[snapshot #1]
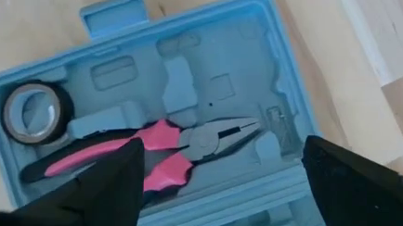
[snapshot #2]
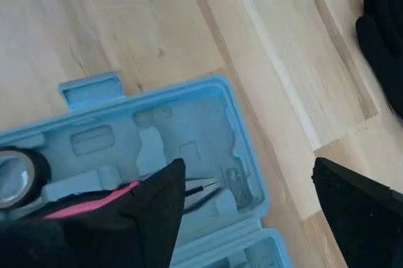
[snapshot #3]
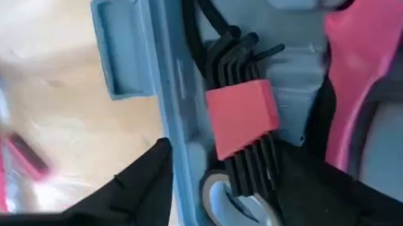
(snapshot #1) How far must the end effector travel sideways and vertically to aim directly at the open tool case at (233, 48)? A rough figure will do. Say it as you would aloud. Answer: right by eleven millimetres / up by eighteen millimetres
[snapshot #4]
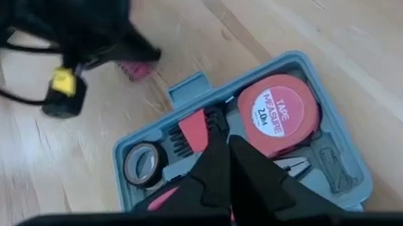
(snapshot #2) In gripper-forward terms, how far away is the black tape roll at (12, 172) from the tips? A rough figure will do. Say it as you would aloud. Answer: fifty-two millimetres
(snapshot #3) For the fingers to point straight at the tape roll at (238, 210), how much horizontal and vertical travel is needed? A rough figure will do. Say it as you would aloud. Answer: right by five millimetres / down by thirty-three millimetres
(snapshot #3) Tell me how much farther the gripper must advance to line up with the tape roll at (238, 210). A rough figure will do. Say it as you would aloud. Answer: ten millimetres
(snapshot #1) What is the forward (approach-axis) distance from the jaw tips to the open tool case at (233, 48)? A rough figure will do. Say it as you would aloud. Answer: one hundred seventeen millimetres
